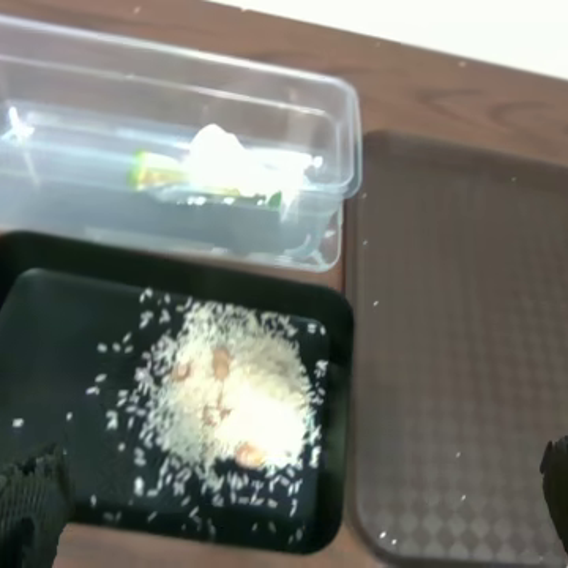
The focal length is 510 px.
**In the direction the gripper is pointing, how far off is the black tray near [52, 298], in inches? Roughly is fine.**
Roughly 11 in.

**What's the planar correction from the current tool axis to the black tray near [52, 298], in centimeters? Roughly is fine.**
You'd move 19 cm left and 11 cm down.

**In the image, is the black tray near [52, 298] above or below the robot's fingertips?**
The black tray near [52, 298] appears above the robot's fingertips in the image.

